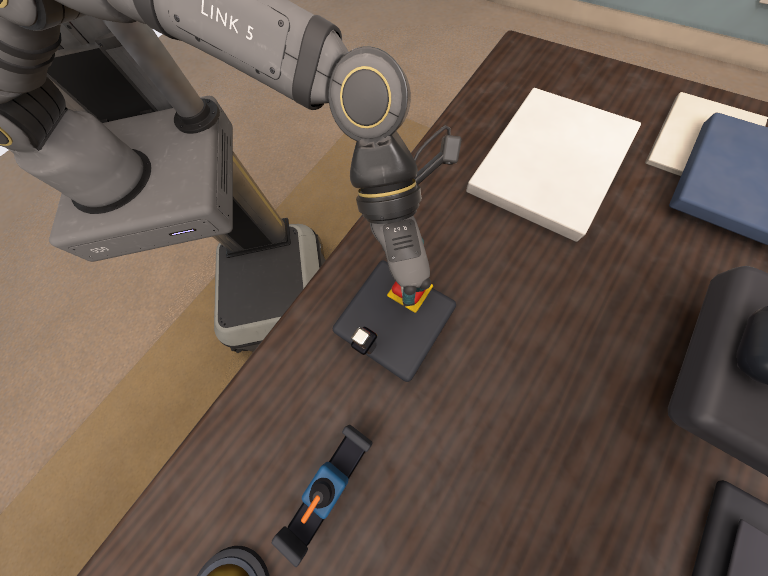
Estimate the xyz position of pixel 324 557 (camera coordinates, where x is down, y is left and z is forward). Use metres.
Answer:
(0.340, 0.075, 0.359)

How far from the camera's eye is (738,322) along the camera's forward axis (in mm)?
323

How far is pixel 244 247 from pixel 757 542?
1.298m

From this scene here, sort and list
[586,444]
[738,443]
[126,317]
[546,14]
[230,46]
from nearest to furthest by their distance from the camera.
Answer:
[230,46] → [738,443] → [586,444] → [126,317] → [546,14]

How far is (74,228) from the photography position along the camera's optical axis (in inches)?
19.40

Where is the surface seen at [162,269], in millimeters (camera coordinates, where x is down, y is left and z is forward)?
(-92, 1099, 1412)

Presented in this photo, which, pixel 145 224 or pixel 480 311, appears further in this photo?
pixel 145 224

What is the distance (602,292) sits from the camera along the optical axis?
1.474 feet

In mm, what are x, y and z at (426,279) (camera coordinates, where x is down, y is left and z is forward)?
(-9, -46, 308)

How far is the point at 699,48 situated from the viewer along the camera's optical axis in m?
1.620

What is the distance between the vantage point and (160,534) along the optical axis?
1.250ft

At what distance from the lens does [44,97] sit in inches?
15.31

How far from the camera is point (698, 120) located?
538 mm

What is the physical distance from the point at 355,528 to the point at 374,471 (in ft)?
0.223

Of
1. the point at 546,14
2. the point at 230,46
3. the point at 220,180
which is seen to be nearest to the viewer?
the point at 230,46

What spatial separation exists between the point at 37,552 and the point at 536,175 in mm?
1955

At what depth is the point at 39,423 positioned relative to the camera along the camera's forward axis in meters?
1.191

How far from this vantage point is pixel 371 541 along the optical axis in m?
0.361

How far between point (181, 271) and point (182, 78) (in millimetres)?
1143

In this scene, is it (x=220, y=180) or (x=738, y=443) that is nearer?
(x=738, y=443)

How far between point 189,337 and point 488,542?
1342mm

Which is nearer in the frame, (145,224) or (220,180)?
(145,224)

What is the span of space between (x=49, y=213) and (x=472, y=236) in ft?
7.676
